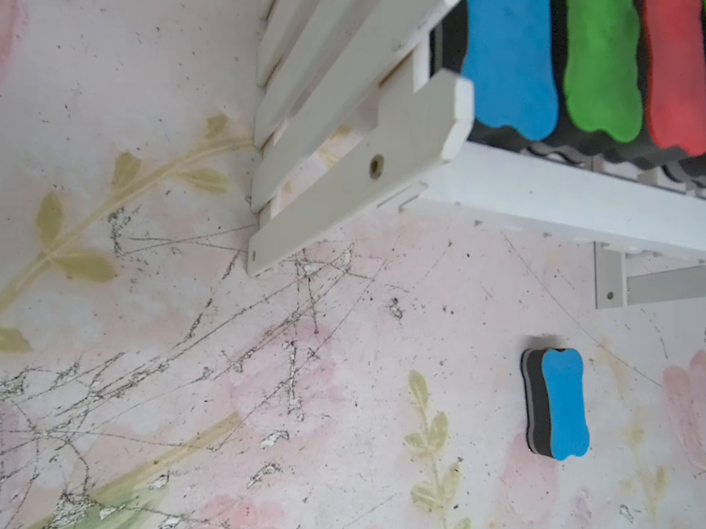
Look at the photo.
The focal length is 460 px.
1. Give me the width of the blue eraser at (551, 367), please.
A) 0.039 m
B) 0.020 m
A) 0.039 m
